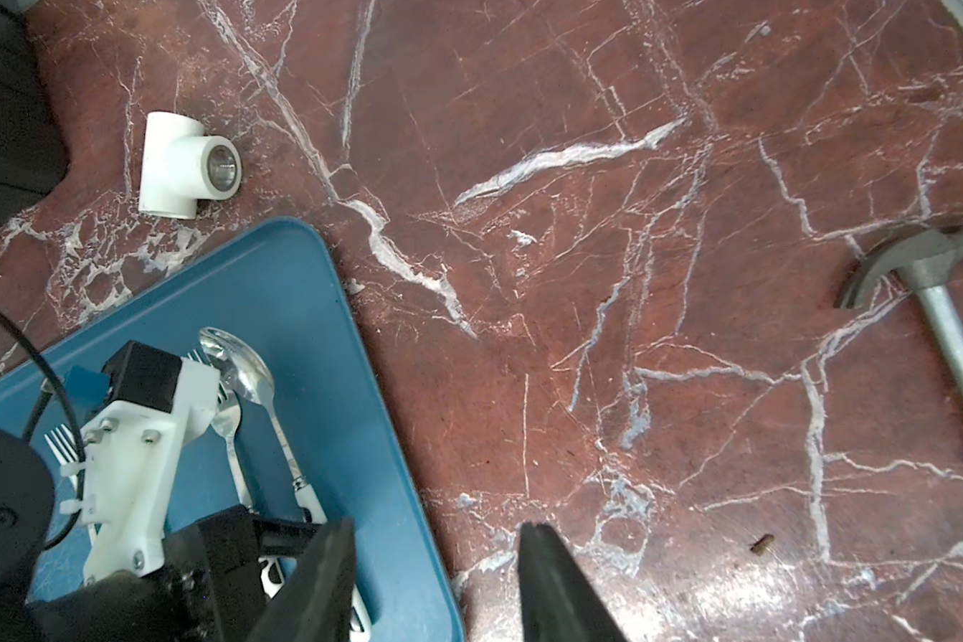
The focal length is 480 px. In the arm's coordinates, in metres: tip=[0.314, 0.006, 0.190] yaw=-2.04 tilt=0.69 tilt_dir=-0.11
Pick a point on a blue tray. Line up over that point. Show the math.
Blue tray: at (264, 290)
Where the gripper would land: (525, 433)
Error right in the picture ≈ -0.162 m
Error up in the picture ≈ 0.077 m
Picture right, in the arm's axes = (cos(yaw), sin(yaw)) = (cos(-2.04), sin(-2.04)) = (-0.452, -0.892)
Picture up, in the arm's axes = (-sin(yaw), cos(yaw)) = (0.892, -0.452)
Move = error right × picture right + error up × picture up = -0.162 × (-0.452, -0.892) + 0.077 × (0.892, -0.452) = (0.142, 0.110) m
Goal = tip + move = (0.314, 0.006) + (0.142, 0.110) = (0.456, 0.116) m
Distance to move = √(0.142² + 0.110²) = 0.180 m
Lined up before moving (within 0.02 m)? 0.180 ≥ 0.02, so no
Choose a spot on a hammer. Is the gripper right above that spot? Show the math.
Hammer: at (919, 257)
Where the gripper would land: (525, 433)
Error right in the picture ≈ 0.173 m
Error up in the picture ≈ 0.079 m
Picture right, in the arm's axes = (cos(yaw), sin(yaw)) = (cos(-2.04), sin(-2.04)) = (-0.452, -0.892)
Picture up, in the arm's axes = (-sin(yaw), cos(yaw)) = (0.892, -0.452)
Move = error right × picture right + error up × picture up = 0.173 × (-0.452, -0.892) + 0.079 × (0.892, -0.452) = (-0.008, -0.190) m
Goal = tip + move = (0.314, 0.006) + (-0.008, -0.190) = (0.306, -0.184) m
Distance to move = √((-0.008)² + (-0.190)²) = 0.190 m
Lined up (within 0.02 m)? 0.190 ≥ 0.02, so no
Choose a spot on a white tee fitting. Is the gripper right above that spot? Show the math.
White tee fitting: at (193, 164)
Where the gripper would land: (525, 433)
Error right in the picture ≈ -0.195 m
Error up in the picture ≈ 0.146 m
Picture right, in the arm's axes = (cos(yaw), sin(yaw)) = (cos(-2.04), sin(-2.04)) = (-0.452, -0.892)
Picture up, in the arm's axes = (-sin(yaw), cos(yaw)) = (0.892, -0.452)
Move = error right × picture right + error up × picture up = -0.195 × (-0.452, -0.892) + 0.146 × (0.892, -0.452) = (0.218, 0.108) m
Goal = tip + move = (0.314, 0.006) + (0.218, 0.108) = (0.532, 0.114) m
Distance to move = √(0.218² + 0.108²) = 0.243 m
Lined up (within 0.02 m)? 0.243 ≥ 0.02, so no
